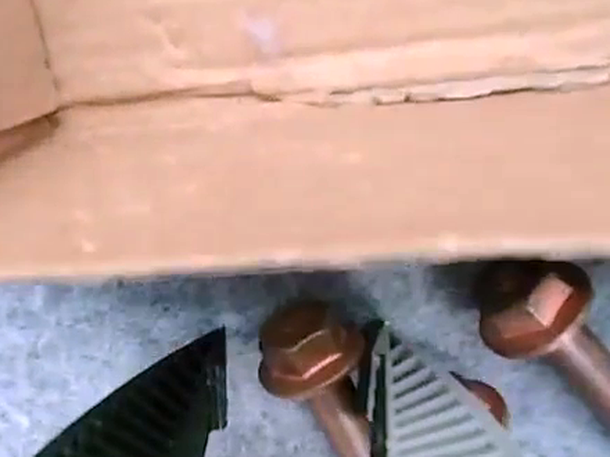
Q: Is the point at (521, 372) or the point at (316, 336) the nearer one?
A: the point at (316, 336)
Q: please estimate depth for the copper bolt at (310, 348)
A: 4.1 inches
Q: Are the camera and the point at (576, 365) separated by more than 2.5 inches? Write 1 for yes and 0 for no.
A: 1
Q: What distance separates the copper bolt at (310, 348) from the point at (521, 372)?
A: 1.8 inches
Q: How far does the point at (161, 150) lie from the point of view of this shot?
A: 3.3 inches
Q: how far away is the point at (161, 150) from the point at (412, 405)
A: 2.1 inches
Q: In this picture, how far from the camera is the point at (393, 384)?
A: 3.9 inches
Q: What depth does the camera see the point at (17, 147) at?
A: 3.4 inches
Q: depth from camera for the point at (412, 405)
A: 3.7 inches
